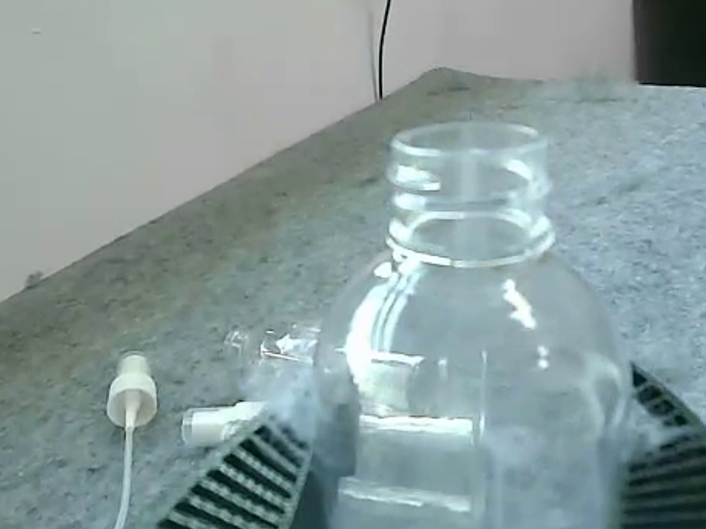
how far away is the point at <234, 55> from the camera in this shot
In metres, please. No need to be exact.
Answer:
about 0.58 metres
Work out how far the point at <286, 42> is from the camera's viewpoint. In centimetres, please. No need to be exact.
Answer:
about 61 centimetres
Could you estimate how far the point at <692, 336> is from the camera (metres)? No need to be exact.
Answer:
about 0.32 metres
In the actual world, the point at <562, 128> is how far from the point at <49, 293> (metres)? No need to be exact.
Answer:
about 0.41 metres
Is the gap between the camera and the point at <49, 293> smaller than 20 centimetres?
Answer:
no
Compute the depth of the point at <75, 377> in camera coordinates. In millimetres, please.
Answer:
about 387 millimetres
